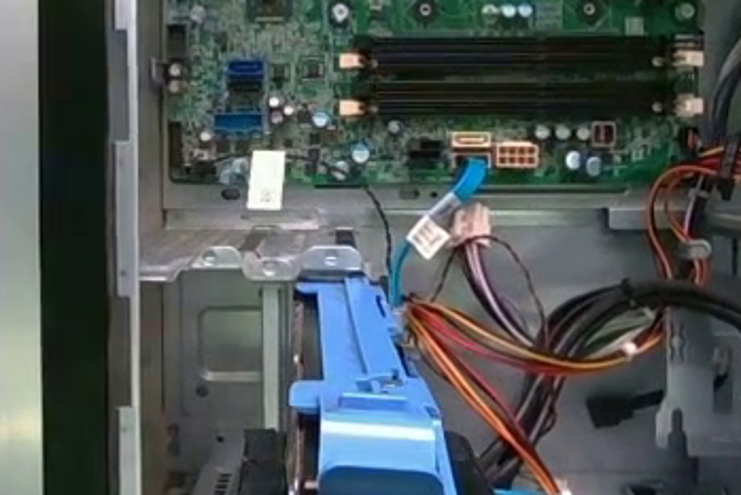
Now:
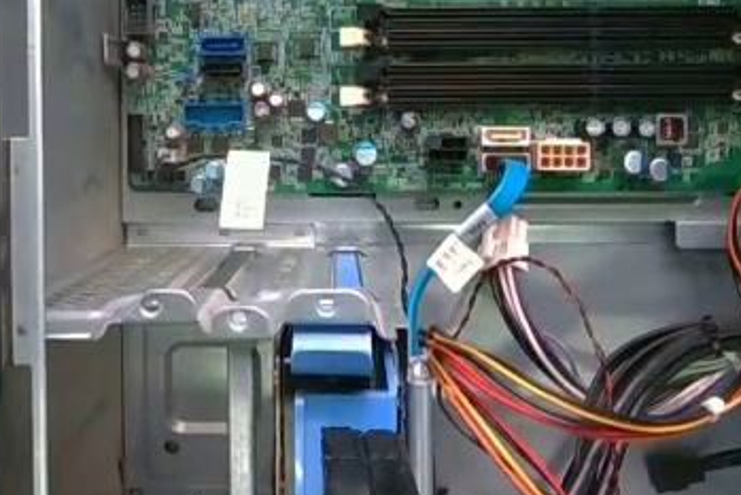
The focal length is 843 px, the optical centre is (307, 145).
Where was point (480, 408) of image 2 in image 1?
[450, 354]
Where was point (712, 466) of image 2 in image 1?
[638, 405]
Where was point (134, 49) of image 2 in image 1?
[175, 70]
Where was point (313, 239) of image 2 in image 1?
[317, 222]
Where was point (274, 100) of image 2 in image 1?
[287, 110]
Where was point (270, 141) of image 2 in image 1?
[283, 143]
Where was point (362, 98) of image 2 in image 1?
[357, 109]
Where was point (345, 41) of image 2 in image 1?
[343, 64]
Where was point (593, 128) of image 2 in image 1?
[541, 133]
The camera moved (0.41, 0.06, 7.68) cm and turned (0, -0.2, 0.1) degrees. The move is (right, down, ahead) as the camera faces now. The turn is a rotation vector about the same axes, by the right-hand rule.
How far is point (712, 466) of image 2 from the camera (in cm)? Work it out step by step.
In image 1: (638, 405)
Lens distortion: small
With the camera's turn undone = (638, 405) rotated by (0, 0.2, -0.1) degrees = (642, 405)
Parallax in x = 642 - 712 = -70 px
Pixels from centre = 642 - 307 = 335 px
Depth = (focal length · move right - pixels from centre · move ahead) / parallax = (843 · 0.41 - 335 · 7.68) / (-70) = (345.63 - 2572.8) / (-70) = -2227.17 / (-70) = 31.8 cm
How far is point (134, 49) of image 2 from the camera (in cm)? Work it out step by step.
In image 1: (175, 70)
Lens distortion: small
With the camera's turn undone = (175, 70) rotated by (0, 0.2, -0.1) degrees = (178, 70)
Parallax in x = 178 - 134 = 44 px
Pixels from centre = 178 - 307 = -129 px
Depth = (focal length · move right - pixels from centre · move ahead) / parallax = (843 · 0.41 - (-129) · 7.68) / 44 = (345.63 - (-990.72)) / 44 = 1336.35 / 44 = 30.4 cm
